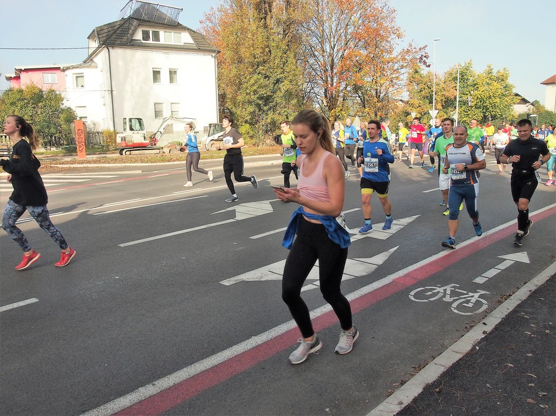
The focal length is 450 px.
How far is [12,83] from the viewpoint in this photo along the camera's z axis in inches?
2419

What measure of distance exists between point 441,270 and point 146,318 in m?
3.56

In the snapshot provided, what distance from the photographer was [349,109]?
36.8 metres

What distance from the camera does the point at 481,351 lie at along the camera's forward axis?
11.7ft

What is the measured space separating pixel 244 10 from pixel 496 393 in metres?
35.2

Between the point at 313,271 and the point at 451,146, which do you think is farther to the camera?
the point at 451,146

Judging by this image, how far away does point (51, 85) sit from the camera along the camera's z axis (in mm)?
52031

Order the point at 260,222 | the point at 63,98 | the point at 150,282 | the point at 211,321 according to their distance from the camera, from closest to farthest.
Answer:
the point at 211,321 < the point at 150,282 < the point at 260,222 < the point at 63,98

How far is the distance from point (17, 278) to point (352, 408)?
4652 millimetres

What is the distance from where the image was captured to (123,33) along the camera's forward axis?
121ft

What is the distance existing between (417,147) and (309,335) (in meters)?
16.3

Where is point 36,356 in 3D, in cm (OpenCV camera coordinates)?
(-198, 122, 373)

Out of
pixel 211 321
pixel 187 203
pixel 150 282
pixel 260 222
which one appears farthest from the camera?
pixel 187 203

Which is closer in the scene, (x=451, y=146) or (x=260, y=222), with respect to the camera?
(x=451, y=146)

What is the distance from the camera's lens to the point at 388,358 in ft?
11.8

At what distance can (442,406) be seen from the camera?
2.92 meters

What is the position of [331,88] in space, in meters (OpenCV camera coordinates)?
(4.18, -9.34, 35.41)

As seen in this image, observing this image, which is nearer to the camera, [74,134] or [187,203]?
[187,203]

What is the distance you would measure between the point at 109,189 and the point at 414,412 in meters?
12.5

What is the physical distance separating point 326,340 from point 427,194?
8.41m

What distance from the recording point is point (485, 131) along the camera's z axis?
26812 mm

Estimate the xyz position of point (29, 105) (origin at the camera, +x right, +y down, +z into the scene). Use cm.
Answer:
(-1677, -692, 3066)

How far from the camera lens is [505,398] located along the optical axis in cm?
299
